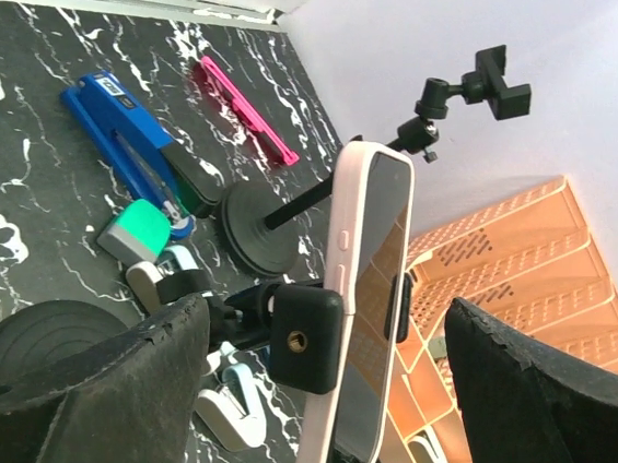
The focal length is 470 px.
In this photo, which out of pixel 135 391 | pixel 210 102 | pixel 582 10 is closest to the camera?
pixel 135 391

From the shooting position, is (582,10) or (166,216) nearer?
(166,216)

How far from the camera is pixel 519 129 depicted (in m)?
0.668

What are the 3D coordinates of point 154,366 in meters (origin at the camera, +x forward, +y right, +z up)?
(0.103, -0.033, -0.029)

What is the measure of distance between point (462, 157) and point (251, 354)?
1.500ft

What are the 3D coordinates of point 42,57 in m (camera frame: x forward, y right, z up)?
(0.401, -0.218, 0.143)

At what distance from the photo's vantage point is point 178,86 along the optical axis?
0.517m

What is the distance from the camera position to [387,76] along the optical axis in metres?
0.742

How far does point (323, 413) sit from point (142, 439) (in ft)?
0.274

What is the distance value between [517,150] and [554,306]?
23.3 cm

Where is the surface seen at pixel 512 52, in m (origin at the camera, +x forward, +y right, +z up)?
(0.646, 0.282, 0.248)

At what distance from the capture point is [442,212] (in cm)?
75.6

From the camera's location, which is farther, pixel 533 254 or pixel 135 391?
pixel 533 254

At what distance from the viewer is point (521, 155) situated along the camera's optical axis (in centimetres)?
67.6

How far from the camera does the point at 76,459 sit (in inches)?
2.83

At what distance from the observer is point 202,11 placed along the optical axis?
60.5 cm

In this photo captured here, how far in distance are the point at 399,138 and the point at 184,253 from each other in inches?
8.14

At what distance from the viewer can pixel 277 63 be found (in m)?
0.702

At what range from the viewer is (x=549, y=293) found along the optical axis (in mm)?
692

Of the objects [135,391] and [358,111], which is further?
[358,111]

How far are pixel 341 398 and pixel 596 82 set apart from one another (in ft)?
2.033

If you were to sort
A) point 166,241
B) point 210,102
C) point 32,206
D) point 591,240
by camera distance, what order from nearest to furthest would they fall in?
point 32,206, point 166,241, point 210,102, point 591,240

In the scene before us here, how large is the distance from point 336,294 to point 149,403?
0.250ft
